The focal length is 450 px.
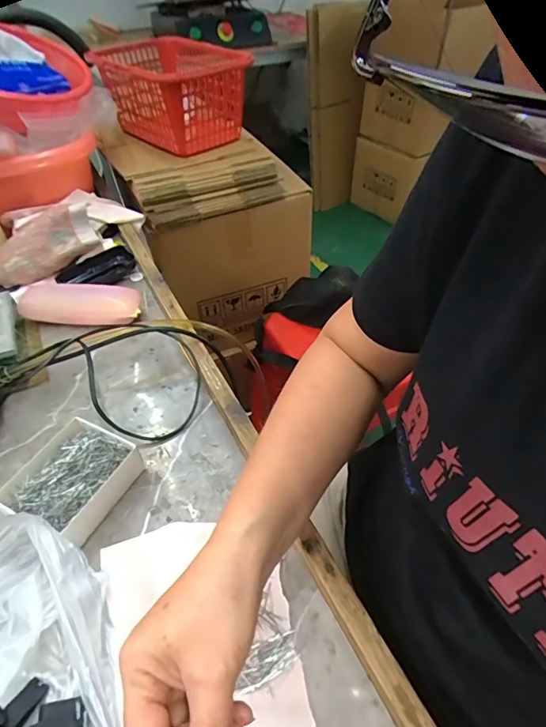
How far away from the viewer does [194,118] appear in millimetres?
747

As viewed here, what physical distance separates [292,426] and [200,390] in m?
0.198

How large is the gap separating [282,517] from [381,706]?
15.6 centimetres

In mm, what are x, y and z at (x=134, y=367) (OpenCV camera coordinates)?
(-167, 4, 544)

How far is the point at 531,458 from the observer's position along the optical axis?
0.740ft

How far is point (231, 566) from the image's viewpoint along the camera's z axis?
0.830ft

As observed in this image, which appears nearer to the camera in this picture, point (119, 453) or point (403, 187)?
point (119, 453)

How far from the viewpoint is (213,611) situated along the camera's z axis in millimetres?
237

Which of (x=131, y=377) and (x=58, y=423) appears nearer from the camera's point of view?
(x=58, y=423)

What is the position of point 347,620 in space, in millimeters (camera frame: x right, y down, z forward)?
(55, 188, 330)

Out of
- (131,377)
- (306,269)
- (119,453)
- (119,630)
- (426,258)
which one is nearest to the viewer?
(426,258)

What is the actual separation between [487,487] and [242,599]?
0.471ft

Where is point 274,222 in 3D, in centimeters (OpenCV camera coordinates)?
(0.2, -26.4, 84.4)

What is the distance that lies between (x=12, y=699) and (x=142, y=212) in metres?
0.656

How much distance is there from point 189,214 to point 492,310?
62.1 centimetres

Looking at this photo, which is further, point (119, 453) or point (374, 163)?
point (374, 163)

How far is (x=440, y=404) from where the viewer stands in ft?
0.853

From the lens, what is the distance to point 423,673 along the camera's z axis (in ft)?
1.037

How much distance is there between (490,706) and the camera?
0.282 metres

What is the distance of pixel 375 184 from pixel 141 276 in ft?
4.875

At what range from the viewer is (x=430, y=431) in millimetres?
268

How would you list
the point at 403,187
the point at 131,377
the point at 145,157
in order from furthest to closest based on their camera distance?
the point at 403,187 → the point at 145,157 → the point at 131,377

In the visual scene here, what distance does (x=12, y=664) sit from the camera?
1.050ft
